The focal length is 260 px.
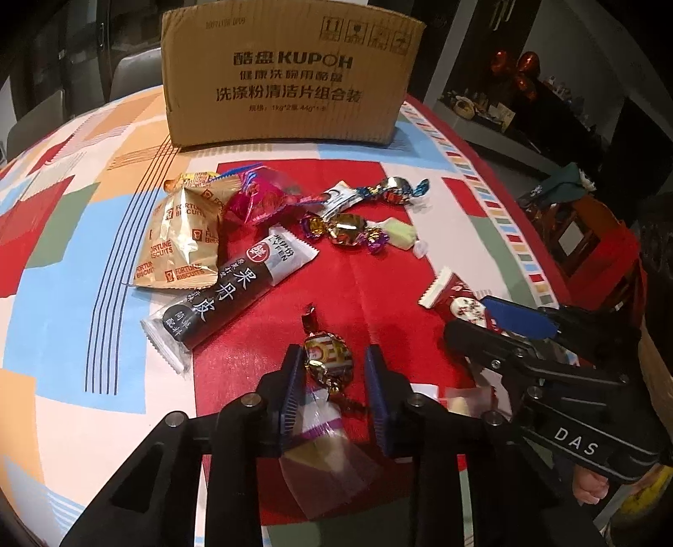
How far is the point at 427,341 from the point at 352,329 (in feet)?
0.155

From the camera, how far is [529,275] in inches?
7.81

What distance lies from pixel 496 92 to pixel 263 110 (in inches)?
107.12

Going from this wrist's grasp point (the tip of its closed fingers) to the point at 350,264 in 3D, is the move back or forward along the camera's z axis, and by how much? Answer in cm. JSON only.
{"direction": "forward", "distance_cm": 3.6}

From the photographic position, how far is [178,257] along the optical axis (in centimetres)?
11.8

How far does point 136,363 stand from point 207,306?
58 millimetres

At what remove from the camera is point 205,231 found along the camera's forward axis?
4.94 inches

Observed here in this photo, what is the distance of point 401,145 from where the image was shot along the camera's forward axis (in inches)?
10.77

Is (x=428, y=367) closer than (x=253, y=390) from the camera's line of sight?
No

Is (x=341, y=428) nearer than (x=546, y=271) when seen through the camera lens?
Yes

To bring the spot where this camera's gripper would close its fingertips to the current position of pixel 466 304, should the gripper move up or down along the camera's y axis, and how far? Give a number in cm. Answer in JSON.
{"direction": "up", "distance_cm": 2.4}

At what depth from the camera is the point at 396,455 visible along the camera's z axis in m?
0.065

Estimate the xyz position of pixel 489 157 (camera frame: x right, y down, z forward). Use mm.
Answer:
(1634, -1354, 2108)

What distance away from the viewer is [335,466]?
9.4 cm

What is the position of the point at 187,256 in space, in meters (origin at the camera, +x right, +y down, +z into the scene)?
(-0.076, -0.015, 0.119)

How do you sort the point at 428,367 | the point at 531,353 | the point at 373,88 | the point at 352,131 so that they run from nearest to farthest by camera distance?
the point at 531,353, the point at 428,367, the point at 373,88, the point at 352,131

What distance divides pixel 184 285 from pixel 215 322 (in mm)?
25

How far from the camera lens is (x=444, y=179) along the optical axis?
0.822 ft

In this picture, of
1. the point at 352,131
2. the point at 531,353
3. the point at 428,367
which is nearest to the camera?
the point at 531,353

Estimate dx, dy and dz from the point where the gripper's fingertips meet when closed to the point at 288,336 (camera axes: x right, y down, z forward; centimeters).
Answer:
(-2.4, -0.8, 0.4)

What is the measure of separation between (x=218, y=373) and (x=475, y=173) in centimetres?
35.2

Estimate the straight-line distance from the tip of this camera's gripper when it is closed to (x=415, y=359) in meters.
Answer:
0.049

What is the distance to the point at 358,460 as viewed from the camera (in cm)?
9.7

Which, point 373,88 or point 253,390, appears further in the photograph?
point 373,88

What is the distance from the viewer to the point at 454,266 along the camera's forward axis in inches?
7.19

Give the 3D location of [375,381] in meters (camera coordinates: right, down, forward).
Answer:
(0.016, 0.036, 0.091)

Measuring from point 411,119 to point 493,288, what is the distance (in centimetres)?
32.2
